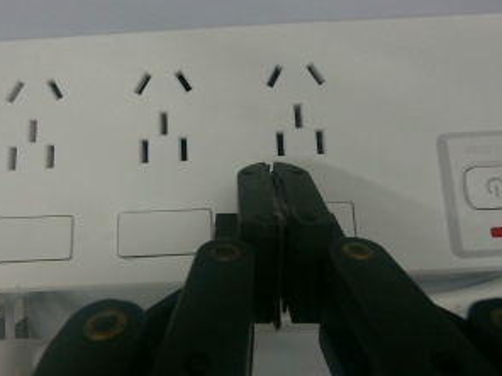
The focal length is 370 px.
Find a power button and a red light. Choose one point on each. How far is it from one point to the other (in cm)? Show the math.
Power button: at (494, 183), depth ≈ 11.1 cm
Red light: at (499, 231), depth ≈ 10.8 cm
Difference in the image plane ≈ 1.4 cm
Depth difference = 11.1 - 10.8 = 0.3 cm
Total distance = √(difference in the image plane² + depth difference²) = √(1.4² + 0.3²) = 1.4 cm
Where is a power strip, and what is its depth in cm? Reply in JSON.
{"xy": [75, 143], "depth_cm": 12.0}
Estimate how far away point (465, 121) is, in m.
0.116
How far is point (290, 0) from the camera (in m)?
0.154
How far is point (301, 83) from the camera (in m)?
0.120
